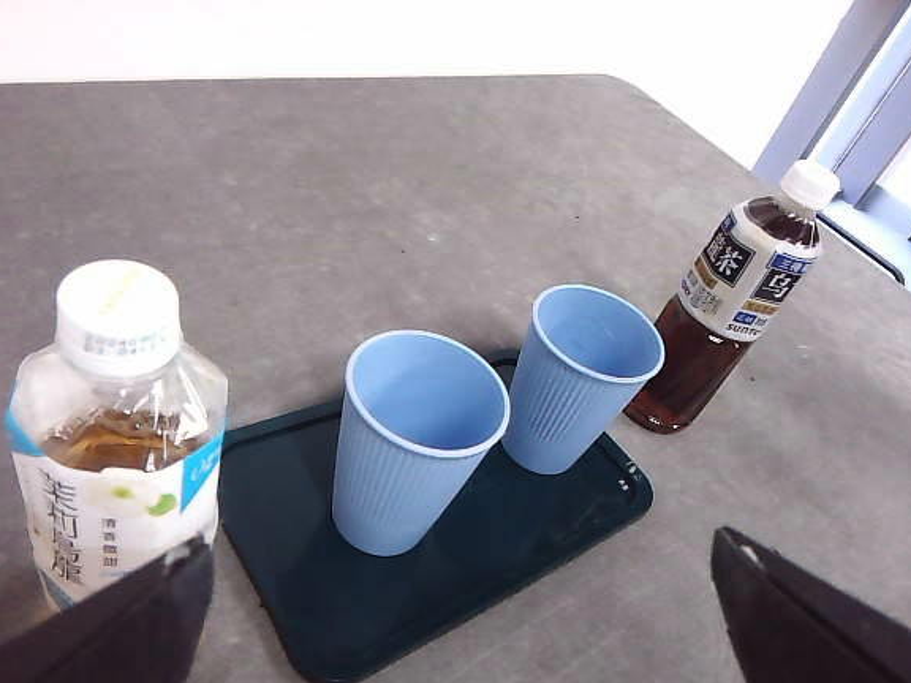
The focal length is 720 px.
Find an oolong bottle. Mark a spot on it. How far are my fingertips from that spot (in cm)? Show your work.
Where the fingertips would meet: pixel (469, 552), depth ≈ 12.3 cm
Oolong bottle: pixel (731, 301), depth ≈ 46.8 cm
Forward = object depth − fingertip depth = 46.8 − 12.3 = 34.5 cm
Right of the fingertips ≈ 17.3 cm
Down from the fingertips ≈ -8.1 cm
Distance = √(forward² + right² + down²) = √(34.5² + 17.3² + (-8.1)²) = 39.4 cm
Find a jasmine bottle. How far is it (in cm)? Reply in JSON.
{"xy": [113, 435], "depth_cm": 20.7}
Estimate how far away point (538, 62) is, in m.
0.980
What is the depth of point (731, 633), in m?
0.114
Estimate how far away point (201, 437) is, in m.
0.221
